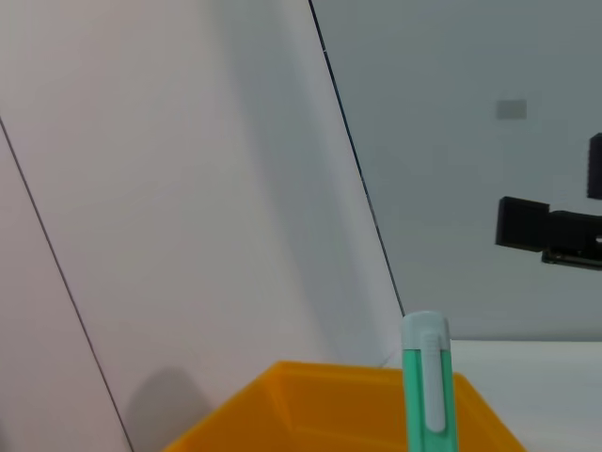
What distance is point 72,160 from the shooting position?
1.548 ft

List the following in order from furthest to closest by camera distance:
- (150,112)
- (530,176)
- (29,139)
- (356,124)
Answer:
(356,124), (530,176), (150,112), (29,139)

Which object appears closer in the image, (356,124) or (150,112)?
(150,112)

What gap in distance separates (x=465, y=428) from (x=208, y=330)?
0.832 ft

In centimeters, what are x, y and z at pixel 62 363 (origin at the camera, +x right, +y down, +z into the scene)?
(-18.0, 10.5, 44.9)

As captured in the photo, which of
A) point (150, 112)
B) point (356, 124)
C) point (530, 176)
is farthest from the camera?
point (356, 124)

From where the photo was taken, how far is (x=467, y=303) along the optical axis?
0.698m

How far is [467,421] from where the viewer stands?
38.9 cm

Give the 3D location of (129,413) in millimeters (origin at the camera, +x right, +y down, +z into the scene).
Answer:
(-138, 155, 484)

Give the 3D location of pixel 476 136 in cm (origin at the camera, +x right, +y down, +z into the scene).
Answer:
(19.7, -10.0, 62.5)

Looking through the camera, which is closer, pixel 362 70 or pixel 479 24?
pixel 479 24

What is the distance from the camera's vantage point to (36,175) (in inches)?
17.73

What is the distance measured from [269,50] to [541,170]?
1.044 feet

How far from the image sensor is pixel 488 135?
61.7 cm

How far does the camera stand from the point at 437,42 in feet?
2.023

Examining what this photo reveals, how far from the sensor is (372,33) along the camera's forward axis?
2.153 ft

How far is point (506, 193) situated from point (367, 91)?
0.198 m

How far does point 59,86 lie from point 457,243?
0.456 m

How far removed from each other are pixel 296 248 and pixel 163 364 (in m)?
0.202

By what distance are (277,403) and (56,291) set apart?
0.668 ft

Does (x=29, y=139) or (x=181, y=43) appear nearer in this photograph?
(x=29, y=139)

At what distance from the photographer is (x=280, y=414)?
49.5cm

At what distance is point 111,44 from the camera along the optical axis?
1.661 feet
